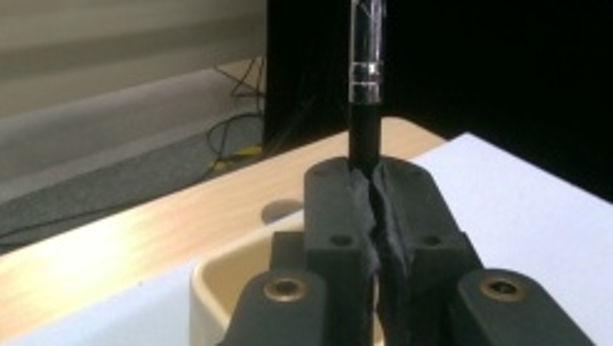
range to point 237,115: 7 ft
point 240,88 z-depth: 7 ft
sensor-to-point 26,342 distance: 1 ft
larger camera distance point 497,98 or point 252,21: point 252,21
